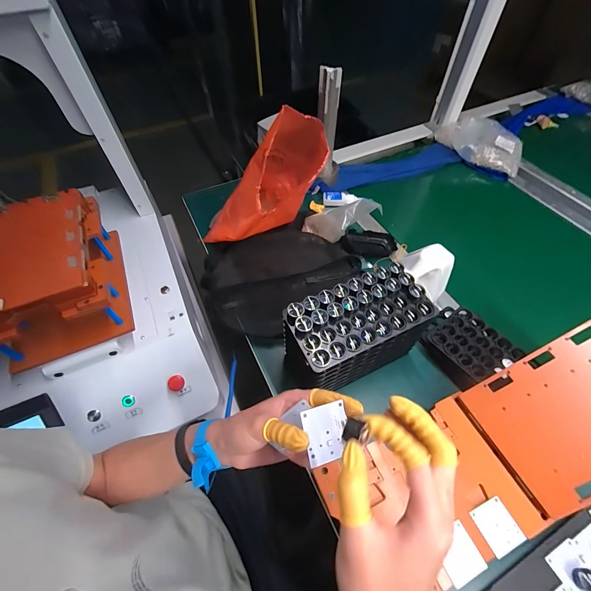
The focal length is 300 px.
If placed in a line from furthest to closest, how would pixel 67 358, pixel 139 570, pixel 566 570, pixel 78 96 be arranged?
pixel 78 96
pixel 67 358
pixel 566 570
pixel 139 570

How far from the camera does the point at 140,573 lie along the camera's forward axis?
0.962 feet

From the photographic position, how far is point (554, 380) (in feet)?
1.289

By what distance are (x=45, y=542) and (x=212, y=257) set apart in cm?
48.5

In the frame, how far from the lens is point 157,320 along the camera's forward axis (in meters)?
0.588

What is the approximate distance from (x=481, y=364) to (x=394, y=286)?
0.638 feet

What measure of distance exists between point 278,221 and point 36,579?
0.584 m

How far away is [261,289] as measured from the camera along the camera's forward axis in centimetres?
58.0

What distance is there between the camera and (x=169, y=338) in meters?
0.565

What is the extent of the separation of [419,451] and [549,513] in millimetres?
300

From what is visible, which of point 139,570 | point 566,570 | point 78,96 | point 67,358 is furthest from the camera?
point 78,96

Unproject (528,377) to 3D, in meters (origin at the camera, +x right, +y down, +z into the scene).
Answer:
(0.314, 0.110, 0.405)

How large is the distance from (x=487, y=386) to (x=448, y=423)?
7.5 cm

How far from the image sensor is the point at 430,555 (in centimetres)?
18.3

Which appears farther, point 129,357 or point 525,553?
point 129,357

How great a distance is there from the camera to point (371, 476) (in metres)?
0.393

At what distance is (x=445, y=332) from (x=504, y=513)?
246 millimetres

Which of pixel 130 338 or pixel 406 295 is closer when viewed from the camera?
pixel 406 295

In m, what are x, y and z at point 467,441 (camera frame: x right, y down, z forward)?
(0.237, 0.202, 0.414)

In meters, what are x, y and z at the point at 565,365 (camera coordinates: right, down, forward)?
(0.354, 0.092, 0.393)

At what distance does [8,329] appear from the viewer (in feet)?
1.391

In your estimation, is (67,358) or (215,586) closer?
(215,586)

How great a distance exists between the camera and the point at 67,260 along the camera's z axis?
1.475ft
